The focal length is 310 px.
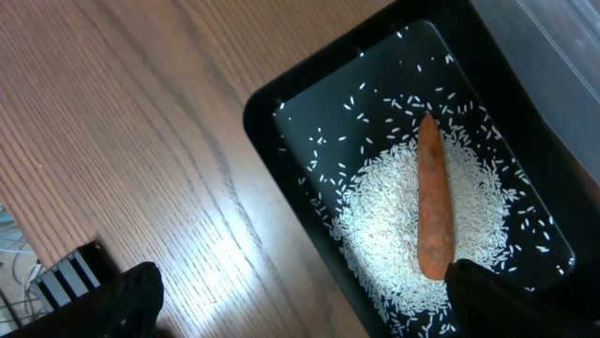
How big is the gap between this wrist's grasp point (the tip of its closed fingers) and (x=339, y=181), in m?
0.171

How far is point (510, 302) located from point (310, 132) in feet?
0.684

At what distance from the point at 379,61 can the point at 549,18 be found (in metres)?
0.140

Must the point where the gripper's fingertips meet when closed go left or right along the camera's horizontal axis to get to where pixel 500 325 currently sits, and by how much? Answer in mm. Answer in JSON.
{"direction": "right", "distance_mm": 45}

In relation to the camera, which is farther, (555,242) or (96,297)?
(555,242)

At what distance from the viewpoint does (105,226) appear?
28.8 centimetres

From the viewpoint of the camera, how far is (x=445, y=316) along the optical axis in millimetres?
260

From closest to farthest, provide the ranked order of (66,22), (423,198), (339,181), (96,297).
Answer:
(96,297), (423,198), (339,181), (66,22)

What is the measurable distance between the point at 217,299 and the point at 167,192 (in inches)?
4.34

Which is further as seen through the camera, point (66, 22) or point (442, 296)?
point (66, 22)

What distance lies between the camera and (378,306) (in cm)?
26.4

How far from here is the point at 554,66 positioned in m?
0.245

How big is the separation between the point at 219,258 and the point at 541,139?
0.277 metres

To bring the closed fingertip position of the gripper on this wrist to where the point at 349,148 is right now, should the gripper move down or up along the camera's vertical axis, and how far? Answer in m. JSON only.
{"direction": "up", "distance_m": 0.051}

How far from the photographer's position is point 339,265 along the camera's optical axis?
263mm

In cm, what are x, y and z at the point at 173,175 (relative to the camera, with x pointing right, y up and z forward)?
(-11.8, -0.5, 27.9)

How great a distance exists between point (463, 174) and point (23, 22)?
42.3 cm

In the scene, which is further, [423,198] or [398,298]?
[398,298]

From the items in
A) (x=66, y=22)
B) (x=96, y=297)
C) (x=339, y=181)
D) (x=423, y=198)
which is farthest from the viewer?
(x=66, y=22)

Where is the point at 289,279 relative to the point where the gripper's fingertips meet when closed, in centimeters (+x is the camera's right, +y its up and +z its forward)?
(-1.1, -6.5, 18.0)

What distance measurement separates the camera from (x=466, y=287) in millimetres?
81

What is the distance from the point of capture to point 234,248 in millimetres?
278

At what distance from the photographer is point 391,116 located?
0.835 feet

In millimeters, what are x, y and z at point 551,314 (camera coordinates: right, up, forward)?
(50, -29, 60)

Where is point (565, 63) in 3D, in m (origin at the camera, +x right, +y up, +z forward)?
(0.213, 0.086, 0.244)

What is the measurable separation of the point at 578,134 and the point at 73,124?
1.457 ft

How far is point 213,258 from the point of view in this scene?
280mm
